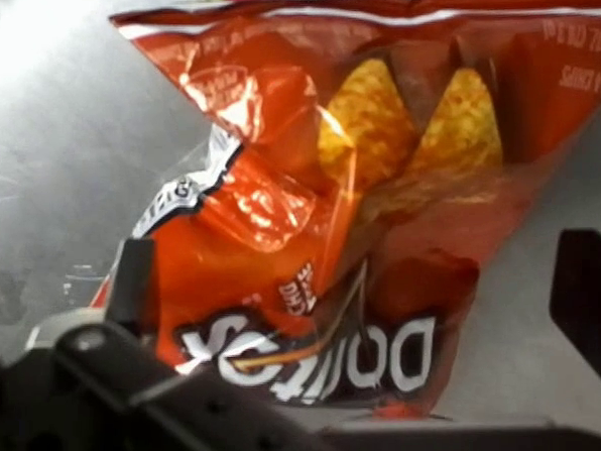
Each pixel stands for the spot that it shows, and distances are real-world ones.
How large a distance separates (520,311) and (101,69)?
0.15 metres

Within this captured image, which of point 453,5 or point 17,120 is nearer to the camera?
point 453,5

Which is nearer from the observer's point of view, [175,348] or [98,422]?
[98,422]

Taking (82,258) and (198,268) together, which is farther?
(82,258)

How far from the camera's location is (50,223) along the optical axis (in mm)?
243

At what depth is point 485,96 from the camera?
0.17 metres

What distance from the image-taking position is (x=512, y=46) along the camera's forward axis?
0.569ft

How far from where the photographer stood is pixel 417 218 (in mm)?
193

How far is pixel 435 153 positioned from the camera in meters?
0.16

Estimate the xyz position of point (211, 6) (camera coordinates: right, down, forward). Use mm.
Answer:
(-21, -52, 170)

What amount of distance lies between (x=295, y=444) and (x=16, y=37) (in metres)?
0.18

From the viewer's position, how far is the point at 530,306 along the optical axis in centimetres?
24.4

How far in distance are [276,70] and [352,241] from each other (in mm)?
41

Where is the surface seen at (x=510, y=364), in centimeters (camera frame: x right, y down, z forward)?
(6.7, 4.5, 25.2)

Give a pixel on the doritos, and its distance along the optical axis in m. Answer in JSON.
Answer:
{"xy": [393, 217], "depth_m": 0.181}

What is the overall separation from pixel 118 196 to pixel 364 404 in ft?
0.34

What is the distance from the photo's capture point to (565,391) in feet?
0.83

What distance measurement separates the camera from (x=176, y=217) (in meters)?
0.20
